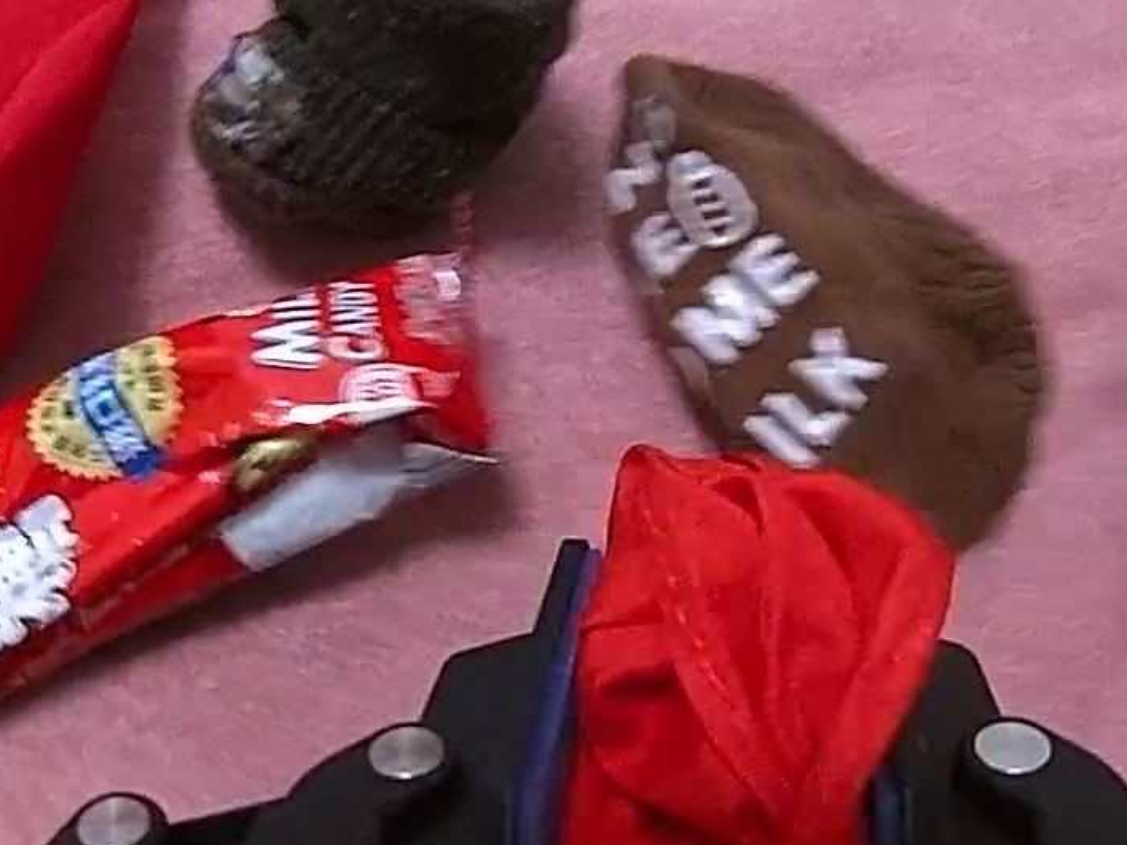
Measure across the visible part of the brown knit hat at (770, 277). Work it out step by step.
Physical size: about 7.7 cm
Edges: (605, 206), (1046, 398)
Size in pixels = sqrt((1046 - 605)^2 + (398 - 206)^2) = 481 px
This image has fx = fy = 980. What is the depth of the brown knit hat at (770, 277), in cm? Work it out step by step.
Distance = focal length * physical size / size in pixels = 980 * 7.7 / 481 = 15.7 cm
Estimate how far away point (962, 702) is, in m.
0.09
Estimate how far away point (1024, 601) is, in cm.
14.7
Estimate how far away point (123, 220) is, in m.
0.15
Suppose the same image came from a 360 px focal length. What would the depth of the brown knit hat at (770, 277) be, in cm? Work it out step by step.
Distance = focal length * physical size / size in pixels = 360 * 7.7 / 481 = 5.8 cm
